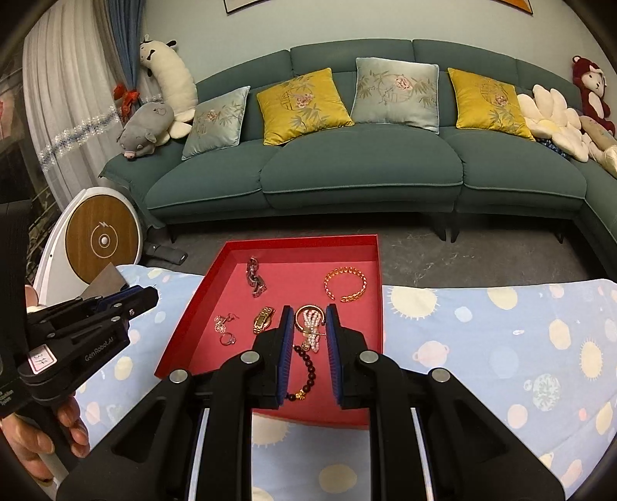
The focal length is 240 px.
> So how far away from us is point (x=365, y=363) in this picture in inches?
2.8
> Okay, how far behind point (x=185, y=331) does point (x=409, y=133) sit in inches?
20.6
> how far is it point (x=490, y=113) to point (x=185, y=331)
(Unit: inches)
49.8
